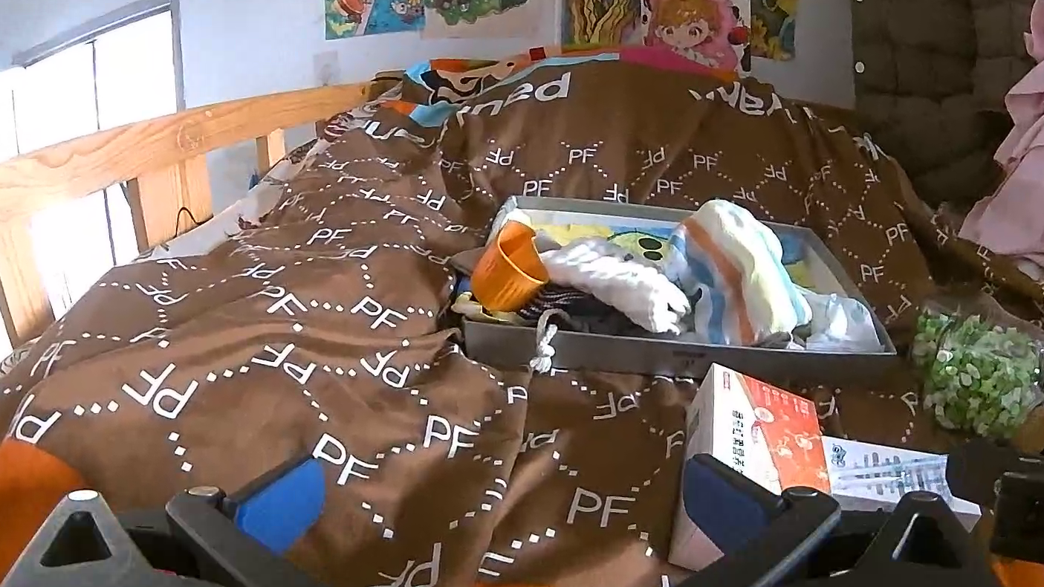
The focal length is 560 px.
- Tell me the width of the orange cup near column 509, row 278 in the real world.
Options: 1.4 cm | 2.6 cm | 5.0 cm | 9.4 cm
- 5.0 cm
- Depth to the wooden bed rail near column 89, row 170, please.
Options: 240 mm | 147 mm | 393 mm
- 393 mm
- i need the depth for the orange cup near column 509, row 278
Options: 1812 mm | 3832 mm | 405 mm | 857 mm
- 405 mm
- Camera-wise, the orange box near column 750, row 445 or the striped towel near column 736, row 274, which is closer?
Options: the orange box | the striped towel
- the orange box
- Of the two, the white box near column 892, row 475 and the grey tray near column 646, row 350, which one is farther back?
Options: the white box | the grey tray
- the grey tray
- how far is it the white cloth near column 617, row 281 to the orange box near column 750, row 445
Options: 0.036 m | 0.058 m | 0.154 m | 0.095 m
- 0.154 m
